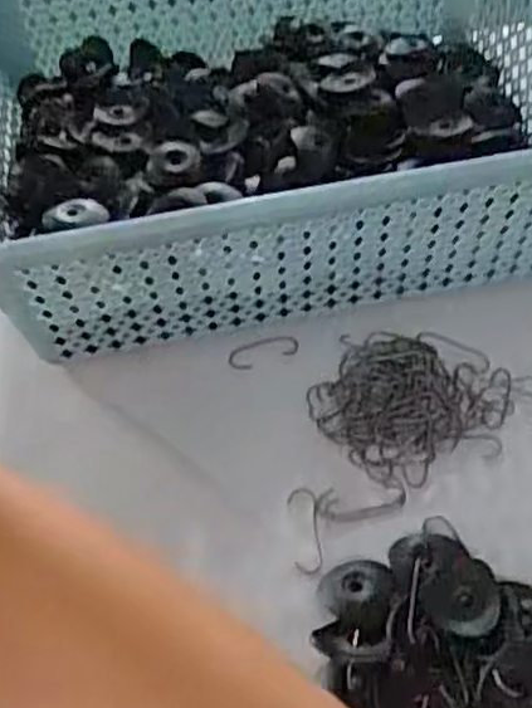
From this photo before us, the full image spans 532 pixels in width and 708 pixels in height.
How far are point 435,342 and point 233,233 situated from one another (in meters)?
0.141

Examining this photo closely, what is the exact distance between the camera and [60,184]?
0.524 metres

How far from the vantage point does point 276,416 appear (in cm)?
46.7

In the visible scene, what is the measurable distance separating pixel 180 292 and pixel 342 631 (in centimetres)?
18.7

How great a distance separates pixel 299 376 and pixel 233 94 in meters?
0.208

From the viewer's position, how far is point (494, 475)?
437 mm

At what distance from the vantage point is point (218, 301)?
1.542 ft

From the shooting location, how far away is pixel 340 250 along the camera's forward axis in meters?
0.451

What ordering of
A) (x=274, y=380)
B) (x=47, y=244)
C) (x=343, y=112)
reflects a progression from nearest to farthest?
1. (x=47, y=244)
2. (x=274, y=380)
3. (x=343, y=112)

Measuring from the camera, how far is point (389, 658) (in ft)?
1.230

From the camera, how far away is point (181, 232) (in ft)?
1.328

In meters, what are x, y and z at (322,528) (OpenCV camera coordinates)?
(0.028, 0.086, 0.429)

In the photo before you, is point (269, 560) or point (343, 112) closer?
point (269, 560)

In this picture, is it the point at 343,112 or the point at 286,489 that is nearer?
the point at 286,489

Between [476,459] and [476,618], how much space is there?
8.9 cm

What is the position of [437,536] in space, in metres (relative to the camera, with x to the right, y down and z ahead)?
(0.082, 0.087, 0.416)

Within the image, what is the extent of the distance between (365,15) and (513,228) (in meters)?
0.266

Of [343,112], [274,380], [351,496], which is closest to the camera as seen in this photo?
[351,496]

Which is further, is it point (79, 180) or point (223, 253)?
point (79, 180)

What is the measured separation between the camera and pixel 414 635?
0.380 metres

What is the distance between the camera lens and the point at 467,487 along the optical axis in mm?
432

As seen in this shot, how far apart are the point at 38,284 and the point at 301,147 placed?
0.611ft

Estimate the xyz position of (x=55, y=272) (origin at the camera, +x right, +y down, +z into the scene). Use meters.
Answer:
(-0.100, -0.039, 0.421)
